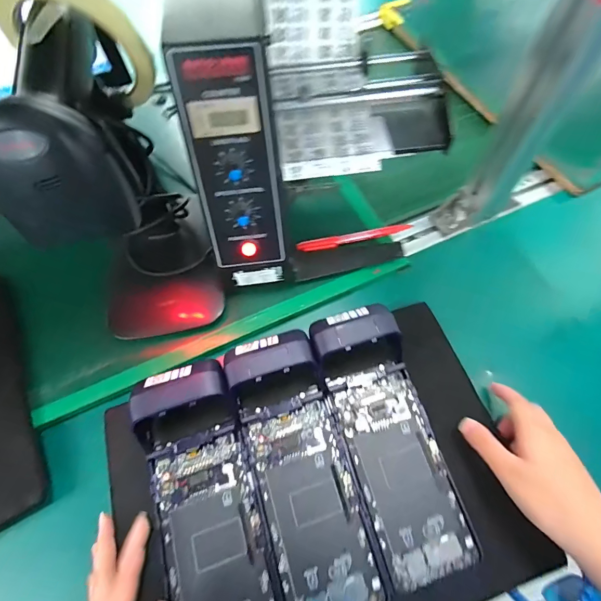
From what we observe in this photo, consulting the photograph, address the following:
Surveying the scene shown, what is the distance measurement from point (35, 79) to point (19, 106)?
4.5 cm

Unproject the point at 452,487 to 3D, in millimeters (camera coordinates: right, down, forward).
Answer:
(129, 158, 319)

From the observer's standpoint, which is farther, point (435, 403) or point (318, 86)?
point (435, 403)

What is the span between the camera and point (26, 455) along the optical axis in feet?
1.118

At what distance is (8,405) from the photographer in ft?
1.178

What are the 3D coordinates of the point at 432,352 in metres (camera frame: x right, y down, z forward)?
(0.137, 0.053, 0.381)

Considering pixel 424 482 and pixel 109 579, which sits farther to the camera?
pixel 424 482

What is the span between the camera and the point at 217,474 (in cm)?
32.6

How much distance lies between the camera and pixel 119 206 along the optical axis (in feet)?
0.747

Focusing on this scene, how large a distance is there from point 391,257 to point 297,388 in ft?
0.578

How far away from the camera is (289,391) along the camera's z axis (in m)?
0.372

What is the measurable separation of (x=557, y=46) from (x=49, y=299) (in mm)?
513

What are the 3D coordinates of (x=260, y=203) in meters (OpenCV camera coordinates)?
(-0.034, -0.085, 0.317)

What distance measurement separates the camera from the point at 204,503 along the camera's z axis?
317 mm

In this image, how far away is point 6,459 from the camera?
13.30 inches

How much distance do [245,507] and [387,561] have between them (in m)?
0.120

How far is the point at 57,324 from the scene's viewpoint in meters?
0.388

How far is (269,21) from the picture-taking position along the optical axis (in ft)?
1.005

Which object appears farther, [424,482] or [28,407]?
[28,407]

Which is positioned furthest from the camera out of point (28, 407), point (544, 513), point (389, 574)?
point (28, 407)

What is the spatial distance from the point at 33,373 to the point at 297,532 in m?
0.289

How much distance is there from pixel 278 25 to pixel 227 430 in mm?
356

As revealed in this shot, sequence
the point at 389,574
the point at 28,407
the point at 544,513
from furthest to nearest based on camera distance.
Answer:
the point at 28,407 > the point at 389,574 > the point at 544,513
